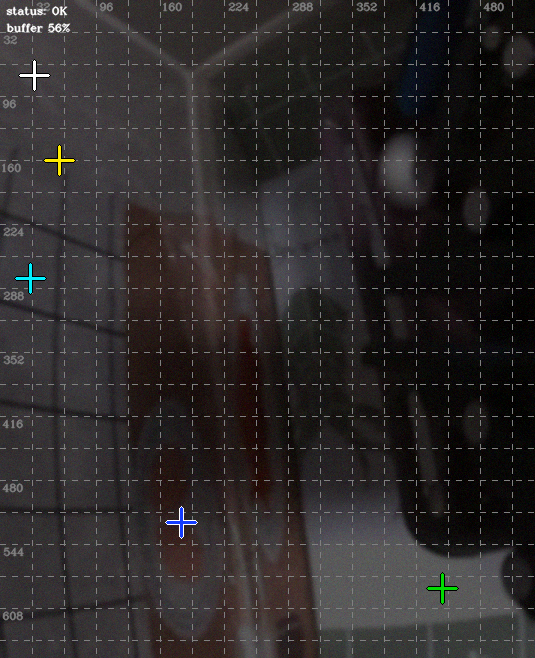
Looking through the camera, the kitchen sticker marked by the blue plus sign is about 22 centimetres away.
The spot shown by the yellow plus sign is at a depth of 23 centimetres.
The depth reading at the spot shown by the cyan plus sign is 20 centimetres.
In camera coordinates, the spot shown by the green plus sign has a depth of 23 centimetres.
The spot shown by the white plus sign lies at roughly 22 centimetres from the camera.
